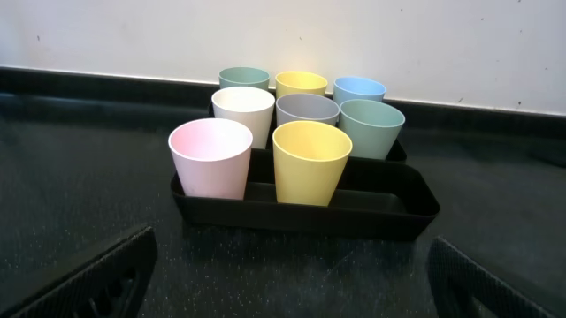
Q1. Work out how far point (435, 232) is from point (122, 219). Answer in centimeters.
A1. 33.1

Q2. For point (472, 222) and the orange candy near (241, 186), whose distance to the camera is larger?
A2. Can't see any orange candy

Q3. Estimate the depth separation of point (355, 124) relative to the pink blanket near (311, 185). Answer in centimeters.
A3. Pink blanket not visible

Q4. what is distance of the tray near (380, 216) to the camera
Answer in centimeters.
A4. 27.2

